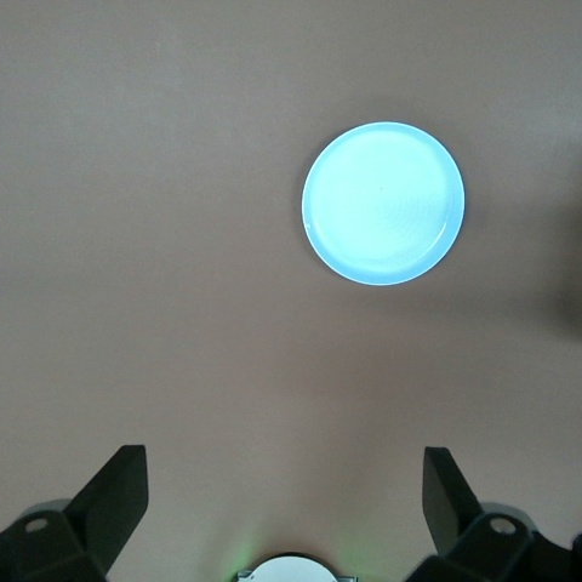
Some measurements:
the blue plate at (x=382, y=203) target offset from fingertips (centimetres; positive means left and down and forward) ... (-8.9, -13.6, +39.9)
